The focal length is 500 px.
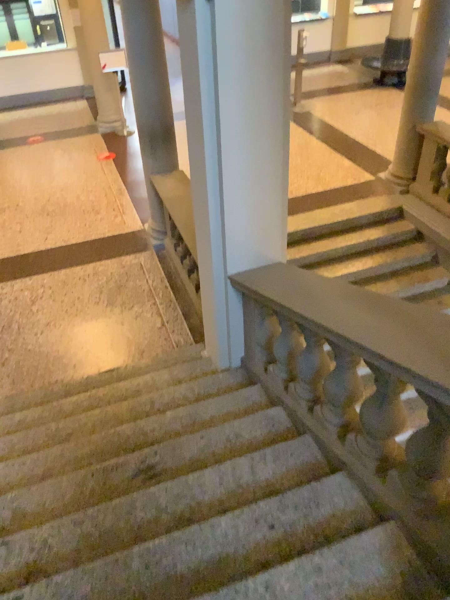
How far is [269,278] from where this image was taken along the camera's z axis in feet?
8.88

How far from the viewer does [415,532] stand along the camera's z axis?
1738mm

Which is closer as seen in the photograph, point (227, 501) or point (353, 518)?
point (353, 518)

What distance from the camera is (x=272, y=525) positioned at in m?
2.00

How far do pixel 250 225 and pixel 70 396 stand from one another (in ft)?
6.48

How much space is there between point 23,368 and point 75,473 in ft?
6.30

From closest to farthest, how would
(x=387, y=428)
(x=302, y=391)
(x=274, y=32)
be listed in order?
(x=387, y=428) → (x=274, y=32) → (x=302, y=391)

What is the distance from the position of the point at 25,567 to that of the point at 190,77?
232 cm

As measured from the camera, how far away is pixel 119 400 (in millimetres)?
3533

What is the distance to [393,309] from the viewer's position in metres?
1.94

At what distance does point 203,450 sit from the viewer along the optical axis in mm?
2705

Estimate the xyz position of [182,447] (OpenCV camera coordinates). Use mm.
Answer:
(-229, 858, 2764)

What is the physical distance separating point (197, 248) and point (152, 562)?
2061 mm

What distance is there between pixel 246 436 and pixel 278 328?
2.19 feet

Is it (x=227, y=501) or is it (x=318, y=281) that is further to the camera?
(x=318, y=281)

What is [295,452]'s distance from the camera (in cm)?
250

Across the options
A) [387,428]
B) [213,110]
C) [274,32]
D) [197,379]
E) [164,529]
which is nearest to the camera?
[387,428]

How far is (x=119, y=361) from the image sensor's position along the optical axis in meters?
4.31

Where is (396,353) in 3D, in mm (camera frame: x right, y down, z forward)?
(544, 191, 1570)

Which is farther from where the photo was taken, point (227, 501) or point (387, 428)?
point (227, 501)

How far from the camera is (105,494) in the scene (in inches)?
96.3

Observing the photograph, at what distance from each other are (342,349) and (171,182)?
3461 millimetres

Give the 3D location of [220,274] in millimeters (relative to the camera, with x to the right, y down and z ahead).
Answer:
(-23, -119, 3061)
